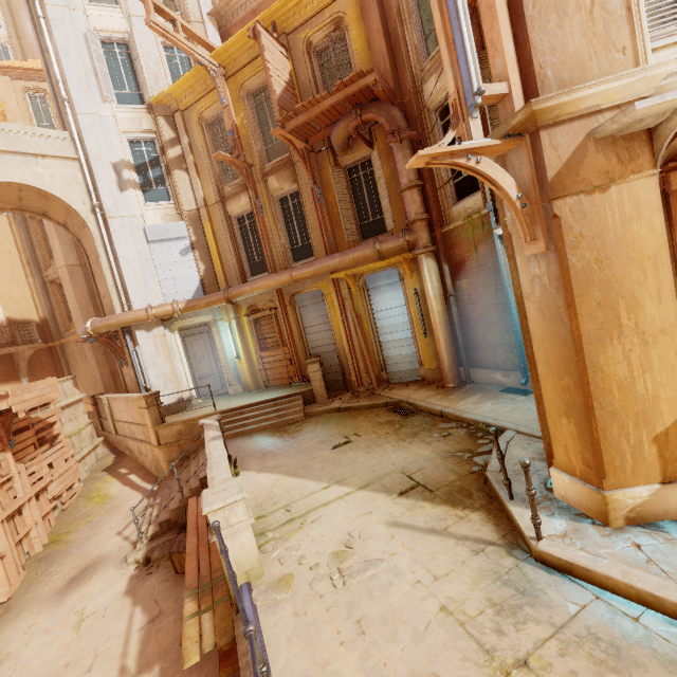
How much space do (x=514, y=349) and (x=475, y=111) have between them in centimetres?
635

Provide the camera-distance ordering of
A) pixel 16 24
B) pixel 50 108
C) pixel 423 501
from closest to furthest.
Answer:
pixel 423 501
pixel 50 108
pixel 16 24

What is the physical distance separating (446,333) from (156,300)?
36.7ft

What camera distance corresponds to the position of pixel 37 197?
12.6m

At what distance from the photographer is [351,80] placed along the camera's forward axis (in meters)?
8.94

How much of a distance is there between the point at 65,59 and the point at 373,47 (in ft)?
37.5

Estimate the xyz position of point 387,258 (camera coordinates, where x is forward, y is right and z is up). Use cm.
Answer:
(1045, 152, 247)

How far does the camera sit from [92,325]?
1282 centimetres

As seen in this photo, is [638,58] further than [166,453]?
No

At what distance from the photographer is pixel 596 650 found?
2773 millimetres

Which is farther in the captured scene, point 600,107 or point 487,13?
point 487,13

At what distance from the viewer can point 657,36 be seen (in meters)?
3.76

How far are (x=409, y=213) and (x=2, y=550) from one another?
540 inches

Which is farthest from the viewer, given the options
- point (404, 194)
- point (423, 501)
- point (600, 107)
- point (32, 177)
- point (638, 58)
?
point (32, 177)

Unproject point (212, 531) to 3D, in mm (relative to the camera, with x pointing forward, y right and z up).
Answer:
(4297, -1605, -2451)

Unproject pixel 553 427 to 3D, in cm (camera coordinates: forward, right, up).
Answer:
(422, 269, -112)

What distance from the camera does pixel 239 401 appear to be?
12859 millimetres

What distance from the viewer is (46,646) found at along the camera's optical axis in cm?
690

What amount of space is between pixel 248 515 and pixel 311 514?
5.05ft

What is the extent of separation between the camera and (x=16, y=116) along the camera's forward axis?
22.8m

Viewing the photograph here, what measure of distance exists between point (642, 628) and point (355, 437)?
5989 mm

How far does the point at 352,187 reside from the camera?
1187 centimetres

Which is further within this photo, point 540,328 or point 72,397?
point 72,397
